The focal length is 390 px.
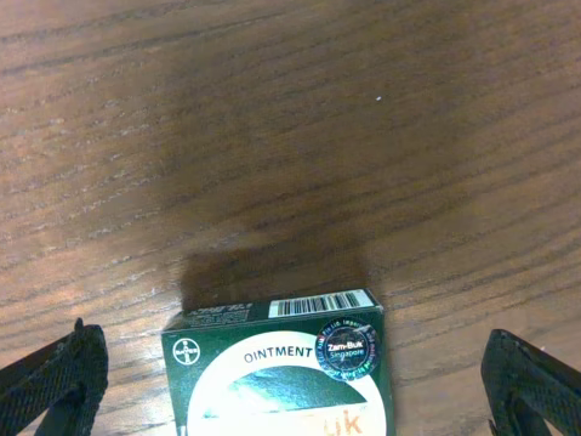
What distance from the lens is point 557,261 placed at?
131mm

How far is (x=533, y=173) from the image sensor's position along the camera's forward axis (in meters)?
0.129

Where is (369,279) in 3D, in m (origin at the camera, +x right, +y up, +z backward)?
(0.027, -0.021, -0.132)

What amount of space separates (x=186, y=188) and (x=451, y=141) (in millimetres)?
89

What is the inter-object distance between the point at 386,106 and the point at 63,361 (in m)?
0.113

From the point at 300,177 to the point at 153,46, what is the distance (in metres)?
0.065

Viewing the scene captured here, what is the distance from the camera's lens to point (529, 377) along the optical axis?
0.078 meters

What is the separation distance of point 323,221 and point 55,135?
0.309ft

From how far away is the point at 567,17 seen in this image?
0.126m

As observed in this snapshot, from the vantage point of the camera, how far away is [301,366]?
0.107m

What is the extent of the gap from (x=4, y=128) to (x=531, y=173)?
17.7 centimetres

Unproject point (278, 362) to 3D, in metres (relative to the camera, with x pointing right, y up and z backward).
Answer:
(-0.003, -0.039, -0.108)

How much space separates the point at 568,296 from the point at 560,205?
0.102ft

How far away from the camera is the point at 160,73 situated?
0.130m

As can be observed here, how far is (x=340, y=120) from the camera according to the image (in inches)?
5.09

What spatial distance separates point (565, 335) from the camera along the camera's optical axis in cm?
13.2

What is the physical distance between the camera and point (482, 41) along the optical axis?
0.127 meters

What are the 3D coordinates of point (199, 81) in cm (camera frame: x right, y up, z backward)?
(-3.0, 4.5, -13.0)
